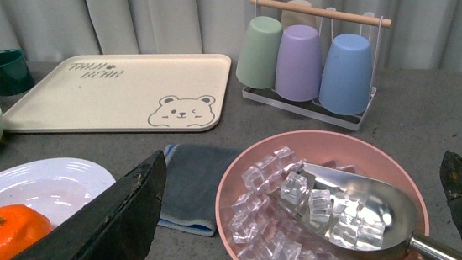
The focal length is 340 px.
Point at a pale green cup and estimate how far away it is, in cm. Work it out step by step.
Location: (258, 55)
Opposite edges: (253, 88), (264, 16)
Span in the image = sqrt((264 - 253)^2 + (88 - 16)^2) = 73 px
True span ≈ 12.3 cm
Depth = focal length * true span / span in the image = 340 * 12.3 / 73 = 57.3 cm
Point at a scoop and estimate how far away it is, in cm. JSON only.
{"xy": [387, 205], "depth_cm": 31.3}
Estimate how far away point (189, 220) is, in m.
0.40
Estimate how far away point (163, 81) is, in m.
0.70
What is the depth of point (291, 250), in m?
0.31
